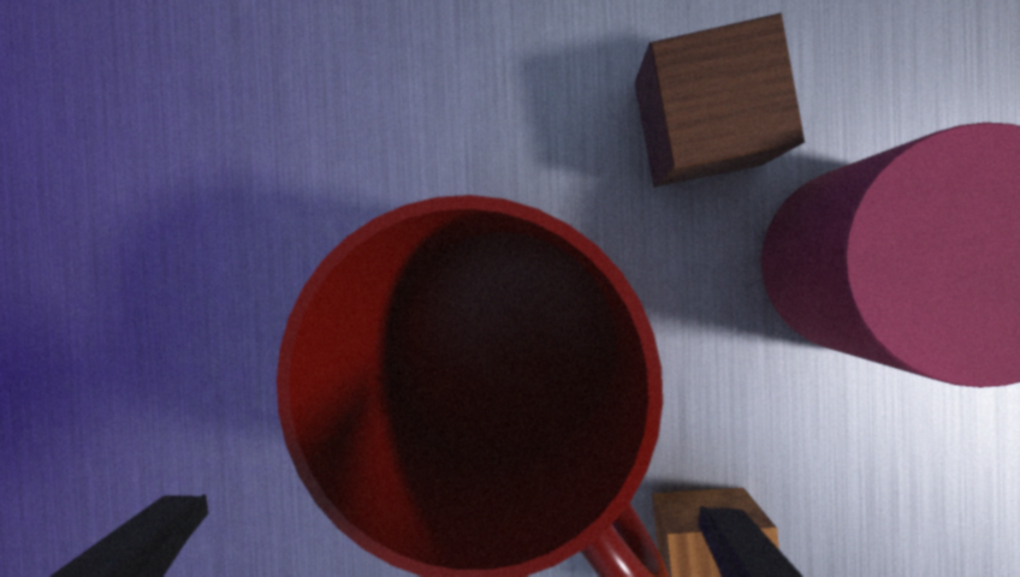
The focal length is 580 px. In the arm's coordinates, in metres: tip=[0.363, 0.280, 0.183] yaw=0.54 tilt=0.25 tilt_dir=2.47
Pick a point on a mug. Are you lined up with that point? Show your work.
Mug: at (474, 393)
Where the gripper would land: (506, 393)
Error right in the picture ≈ -0.012 m
Error up in the picture ≈ 0.000 m
Picture right, in the arm's axes = (cos(yaw), sin(yaw)) = (cos(0.54), sin(0.54)) = (0.858, 0.514)
Picture up, in the arm's axes = (-sin(yaw), cos(yaw)) = (-0.514, 0.858)
Move = error right × picture right + error up × picture up = -0.012 × (0.858, 0.514) + 0.000 × (-0.514, 0.858) = (-0.010, -0.006) m
Target = tip + move = (0.363, 0.280) + (-0.010, -0.006) = (0.353, 0.274) m
Length of the move = √((-0.010)² + (-0.006)²) = 0.012 m
Lined up (within 0.02 m)? 0.012 < 0.02, so yes
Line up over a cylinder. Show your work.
Cylinder: at (909, 257)
Where the gripper would land: (506, 393)
Error right in the picture ≈ 0.100 m
Error up in the picture ≈ 0.048 m
Picture right, in the arm's axes = (cos(yaw), sin(yaw)) = (cos(0.54), sin(0.54)) = (0.858, 0.514)
Picture up, in the arm's axes = (-sin(yaw), cos(yaw)) = (-0.514, 0.858)
Move = error right × picture right + error up × picture up = 0.100 × (0.858, 0.514) + 0.048 × (-0.514, 0.858) = (0.061, 0.093) m
Target = tip + move = (0.363, 0.280) + (0.061, 0.093) = (0.424, 0.373) m
Length of the move = √(0.061² + 0.093²) = 0.111 m
Lined up before the move (within 0.02 m)? 0.111 ≥ 0.02, so no
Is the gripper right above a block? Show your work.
Block: at (685, 533)
Where the gripper would land: (506, 393)
Error right in the picture ≈ 0.056 m
Error up in the picture ≈ -0.033 m
Picture right, in the arm's axes = (cos(yaw), sin(yaw)) = (cos(0.54), sin(0.54)) = (0.858, 0.514)
Picture up, in the arm's axes = (-sin(yaw), cos(yaw)) = (-0.514, 0.858)
Move = error right × picture right + error up × picture up = 0.056 × (0.858, 0.514) + (-0.033) × (-0.514, 0.858) = (0.065, 0.000) m
Target = tip + move = (0.363, 0.280) + (0.065, 0.000) = (0.428, 0.280) m
Length of the move = √(0.065² + 0.000²) = 0.065 m
Lined up (within 0.02 m)? 0.065 ≥ 0.02, so no
